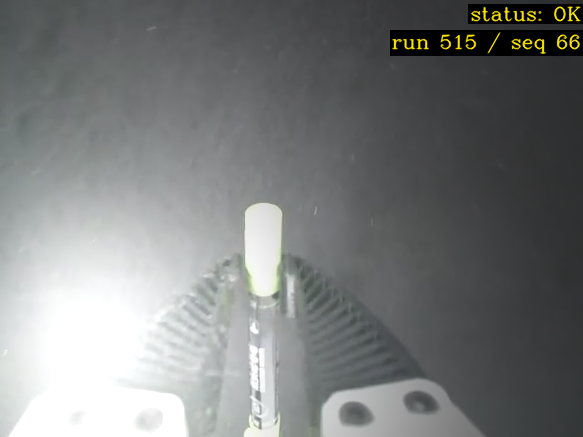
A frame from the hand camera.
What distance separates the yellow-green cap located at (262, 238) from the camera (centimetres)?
The camera is 12.3 cm from the yellow-green cap located at (262, 238).
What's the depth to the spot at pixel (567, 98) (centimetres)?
Looks like 16.0 cm.
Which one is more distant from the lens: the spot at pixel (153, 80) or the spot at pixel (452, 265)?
The spot at pixel (452, 265) is more distant.
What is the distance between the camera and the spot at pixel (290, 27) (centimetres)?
15.1 cm, roughly.
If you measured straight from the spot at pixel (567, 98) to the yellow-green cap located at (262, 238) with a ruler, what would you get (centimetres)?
It comes to 13.3 cm.
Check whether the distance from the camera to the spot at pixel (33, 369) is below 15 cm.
no
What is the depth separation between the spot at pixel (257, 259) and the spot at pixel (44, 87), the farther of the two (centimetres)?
The spot at pixel (44, 87) is farther by 3.4 cm.
